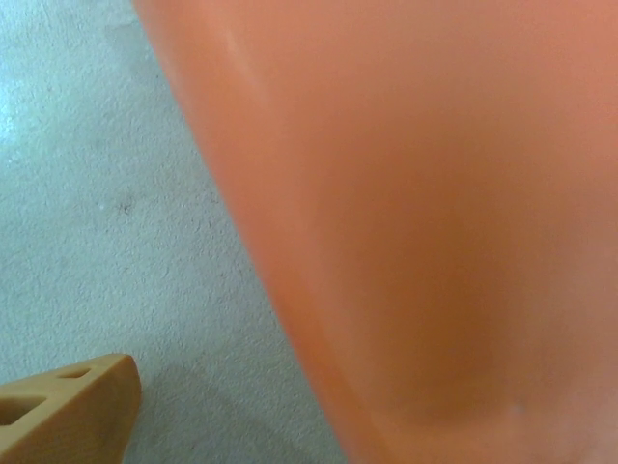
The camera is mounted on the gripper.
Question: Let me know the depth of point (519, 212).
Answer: about 93 millimeters

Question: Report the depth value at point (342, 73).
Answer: about 98 millimeters

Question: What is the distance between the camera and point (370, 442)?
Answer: about 90 millimeters

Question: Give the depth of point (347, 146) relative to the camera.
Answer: about 95 millimeters

